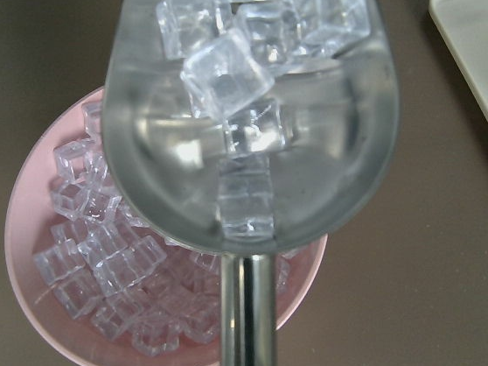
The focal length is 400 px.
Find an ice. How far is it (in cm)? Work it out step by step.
Location: (191, 18)
Edges: (160, 28), (231, 13)
Apparent span = √((231 - 160)² + (28 - 13)²) = 73 px
True span ≈ 2.6 cm
Depth = focal length · true span / apparent span = 400 · 2.6 / 73 = 14.2 cm
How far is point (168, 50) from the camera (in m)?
0.145
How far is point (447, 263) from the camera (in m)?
0.298
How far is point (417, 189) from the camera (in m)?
0.323
